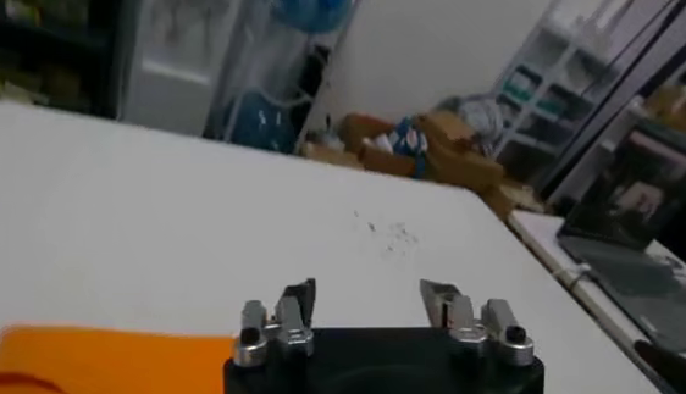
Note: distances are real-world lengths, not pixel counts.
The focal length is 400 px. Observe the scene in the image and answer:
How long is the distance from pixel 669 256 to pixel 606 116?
6.554 ft

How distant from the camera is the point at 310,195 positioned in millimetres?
557

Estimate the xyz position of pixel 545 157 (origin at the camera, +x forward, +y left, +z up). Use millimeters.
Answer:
(2810, -1435, 278)

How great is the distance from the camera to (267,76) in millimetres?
1999

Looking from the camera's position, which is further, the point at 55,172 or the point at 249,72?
the point at 249,72

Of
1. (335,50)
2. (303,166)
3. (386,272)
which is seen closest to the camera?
(386,272)

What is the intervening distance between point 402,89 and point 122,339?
7.402 feet

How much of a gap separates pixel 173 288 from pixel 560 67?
8.657ft

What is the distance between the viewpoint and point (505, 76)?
2.548 meters

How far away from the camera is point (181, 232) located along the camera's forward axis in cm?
40.0

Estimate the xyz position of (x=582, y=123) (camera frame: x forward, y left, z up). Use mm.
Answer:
(2731, -1664, 508)

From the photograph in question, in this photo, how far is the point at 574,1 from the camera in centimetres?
239.4

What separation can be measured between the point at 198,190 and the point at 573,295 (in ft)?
2.056

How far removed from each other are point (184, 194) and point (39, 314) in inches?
7.49

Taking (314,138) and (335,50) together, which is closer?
(335,50)

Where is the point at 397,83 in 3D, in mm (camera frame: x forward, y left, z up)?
(2324, -316, 659)

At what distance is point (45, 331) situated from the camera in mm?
272

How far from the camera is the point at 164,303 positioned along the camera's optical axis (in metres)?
0.330

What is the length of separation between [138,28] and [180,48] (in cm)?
14.4

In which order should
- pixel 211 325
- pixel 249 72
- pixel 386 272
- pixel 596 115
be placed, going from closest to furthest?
pixel 211 325
pixel 386 272
pixel 249 72
pixel 596 115

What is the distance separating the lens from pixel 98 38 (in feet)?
4.656

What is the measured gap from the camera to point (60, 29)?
1.352m

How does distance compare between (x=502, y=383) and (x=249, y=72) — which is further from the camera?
(x=249, y=72)
